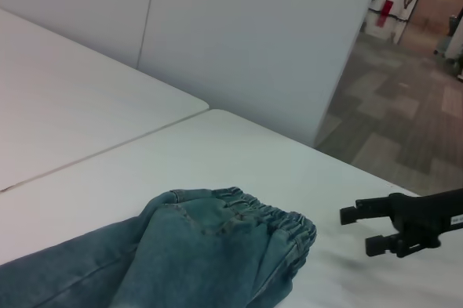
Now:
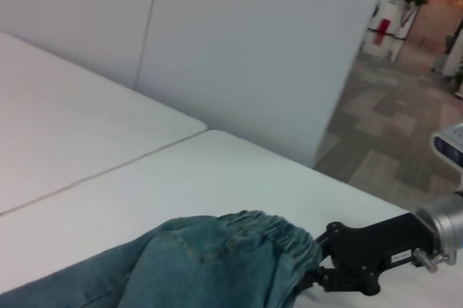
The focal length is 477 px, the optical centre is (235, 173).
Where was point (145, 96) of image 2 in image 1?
[148, 76]
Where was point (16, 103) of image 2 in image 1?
[22, 81]
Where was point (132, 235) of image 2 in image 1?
[138, 208]
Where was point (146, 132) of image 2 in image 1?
[150, 111]
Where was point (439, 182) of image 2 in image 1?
[440, 164]
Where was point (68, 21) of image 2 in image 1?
[71, 1]
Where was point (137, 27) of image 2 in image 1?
[140, 7]
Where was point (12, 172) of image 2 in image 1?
[21, 148]
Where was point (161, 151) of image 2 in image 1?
[164, 129]
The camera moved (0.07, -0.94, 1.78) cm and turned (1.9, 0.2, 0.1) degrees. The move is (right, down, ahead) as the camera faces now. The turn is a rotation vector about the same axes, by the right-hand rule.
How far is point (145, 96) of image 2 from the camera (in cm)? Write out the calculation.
Same point in image 1: (148, 76)
Lens distortion: small
Without the rotation = (148, 76) rotated by (-1.9, -0.2, -0.1) degrees = (147, 92)
Parallax in y = 92 − 96 = -4 px, too small to triangulate
Depth ≈ 95.2 cm
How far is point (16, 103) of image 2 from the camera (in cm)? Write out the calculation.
Same point in image 1: (22, 81)
Lens distortion: small
Without the rotation = (22, 81) rotated by (-1.9, -0.2, -0.1) degrees = (21, 98)
Parallax in x = 21 − 16 = 5 px, too small to triangulate
Depth ≈ 74.9 cm
